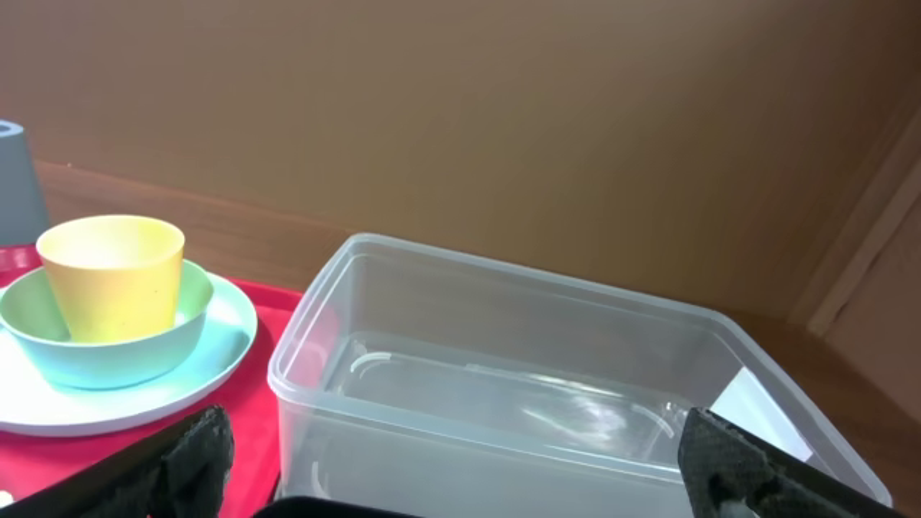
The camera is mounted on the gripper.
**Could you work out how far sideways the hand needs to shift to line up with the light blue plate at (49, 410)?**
Left by 240 millimeters

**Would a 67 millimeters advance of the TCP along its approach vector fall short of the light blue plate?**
Yes

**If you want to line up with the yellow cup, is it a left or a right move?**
Left

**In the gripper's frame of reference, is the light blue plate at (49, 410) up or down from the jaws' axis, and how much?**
Down by 124 millimeters

